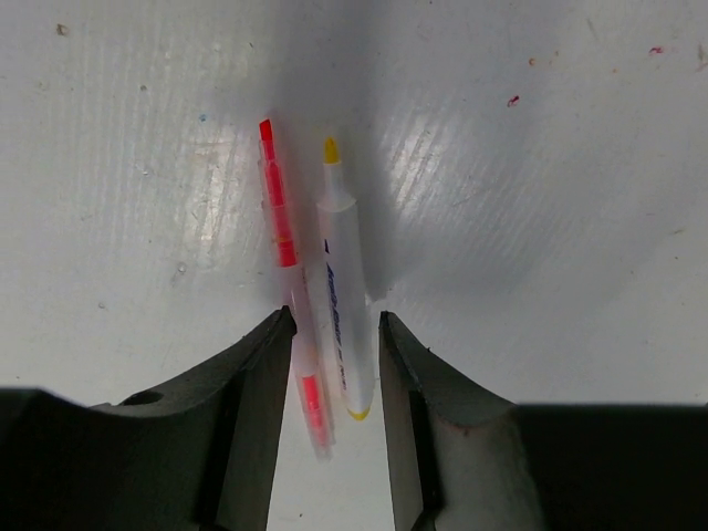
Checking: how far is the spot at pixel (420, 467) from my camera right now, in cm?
The depth is 6.2 cm.
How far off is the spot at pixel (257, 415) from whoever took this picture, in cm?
The depth is 9.7 cm.
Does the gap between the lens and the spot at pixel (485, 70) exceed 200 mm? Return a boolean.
False
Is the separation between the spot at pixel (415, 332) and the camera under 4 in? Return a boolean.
False
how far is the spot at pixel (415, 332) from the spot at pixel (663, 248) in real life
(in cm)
They're about 9.7 cm apart.
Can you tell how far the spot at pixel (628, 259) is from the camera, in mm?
Somewhere near 159 mm.
